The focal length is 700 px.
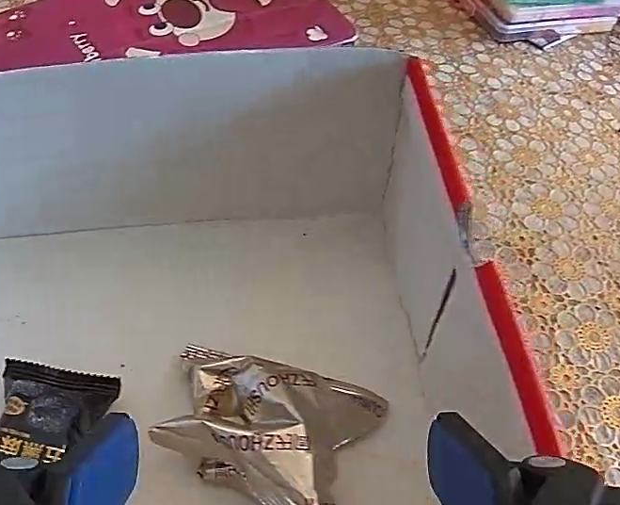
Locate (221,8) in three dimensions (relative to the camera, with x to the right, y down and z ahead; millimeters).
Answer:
(-63, -178, 490)

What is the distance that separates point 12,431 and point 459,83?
0.370 metres

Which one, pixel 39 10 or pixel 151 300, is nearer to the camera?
pixel 151 300

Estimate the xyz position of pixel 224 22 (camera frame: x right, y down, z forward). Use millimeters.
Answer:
(-60, -162, 477)

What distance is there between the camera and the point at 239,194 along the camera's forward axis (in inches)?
14.56

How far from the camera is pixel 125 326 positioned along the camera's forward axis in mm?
339

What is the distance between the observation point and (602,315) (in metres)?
0.365

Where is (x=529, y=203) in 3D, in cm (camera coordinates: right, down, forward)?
(13.3, -2.9, 41.4)

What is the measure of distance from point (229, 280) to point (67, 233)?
0.313 feet

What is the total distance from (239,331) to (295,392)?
0.222 feet

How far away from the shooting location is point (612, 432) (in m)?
0.320

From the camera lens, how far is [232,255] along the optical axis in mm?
369

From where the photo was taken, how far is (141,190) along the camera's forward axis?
35.8 cm

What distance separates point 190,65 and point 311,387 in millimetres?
150

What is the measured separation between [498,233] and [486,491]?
30.7 centimetres

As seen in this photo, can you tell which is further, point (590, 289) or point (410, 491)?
point (590, 289)

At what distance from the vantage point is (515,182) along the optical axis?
1.396 feet

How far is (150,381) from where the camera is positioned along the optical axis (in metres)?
0.321

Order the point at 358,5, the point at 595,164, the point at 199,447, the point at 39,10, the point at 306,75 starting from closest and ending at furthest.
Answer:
the point at 199,447 → the point at 306,75 → the point at 595,164 → the point at 39,10 → the point at 358,5

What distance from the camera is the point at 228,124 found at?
1.090ft

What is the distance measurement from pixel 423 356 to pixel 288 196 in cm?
11.4

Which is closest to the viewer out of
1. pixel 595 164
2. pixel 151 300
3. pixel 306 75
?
pixel 306 75

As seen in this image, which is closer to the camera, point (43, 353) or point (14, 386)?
point (14, 386)
